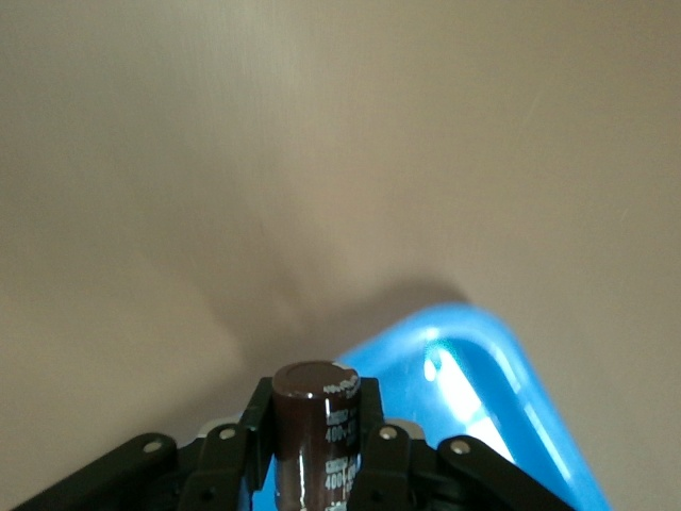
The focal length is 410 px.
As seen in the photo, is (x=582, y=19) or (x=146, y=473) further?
(x=582, y=19)

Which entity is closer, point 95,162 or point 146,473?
point 146,473

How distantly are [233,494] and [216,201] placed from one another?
15.8cm

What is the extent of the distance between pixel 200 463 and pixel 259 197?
142 mm

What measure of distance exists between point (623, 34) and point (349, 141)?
15.6 centimetres

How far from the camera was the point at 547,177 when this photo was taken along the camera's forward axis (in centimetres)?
22.0

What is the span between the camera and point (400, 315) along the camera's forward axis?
221 mm

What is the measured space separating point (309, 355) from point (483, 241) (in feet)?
0.366

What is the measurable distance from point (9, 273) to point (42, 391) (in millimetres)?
65

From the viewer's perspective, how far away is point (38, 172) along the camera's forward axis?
0.212 m

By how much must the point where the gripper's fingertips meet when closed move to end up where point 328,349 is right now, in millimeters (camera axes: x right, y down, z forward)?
(2, -14, 57)

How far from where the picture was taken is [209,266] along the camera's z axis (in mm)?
217

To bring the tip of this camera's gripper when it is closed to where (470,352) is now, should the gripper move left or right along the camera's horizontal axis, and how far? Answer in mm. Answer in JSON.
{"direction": "right", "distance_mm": 74}

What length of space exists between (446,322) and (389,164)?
0.284ft

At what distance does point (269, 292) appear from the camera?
0.219 m

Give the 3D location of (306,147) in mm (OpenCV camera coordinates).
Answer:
(-19, -59, 216)

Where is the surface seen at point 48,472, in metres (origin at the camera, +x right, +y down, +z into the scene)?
(-0.159, 0.114, 0.220)

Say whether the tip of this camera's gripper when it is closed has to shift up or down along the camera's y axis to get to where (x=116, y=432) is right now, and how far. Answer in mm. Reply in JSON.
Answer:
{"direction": "down", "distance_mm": 31}

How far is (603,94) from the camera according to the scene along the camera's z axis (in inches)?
8.60

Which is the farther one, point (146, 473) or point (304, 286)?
point (304, 286)

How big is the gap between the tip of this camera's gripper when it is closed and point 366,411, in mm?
37

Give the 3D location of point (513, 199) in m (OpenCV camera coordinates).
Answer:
(0.091, -0.032, 0.220)

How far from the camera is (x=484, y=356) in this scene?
197mm

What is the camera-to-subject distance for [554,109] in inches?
8.59

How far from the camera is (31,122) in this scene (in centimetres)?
21.1
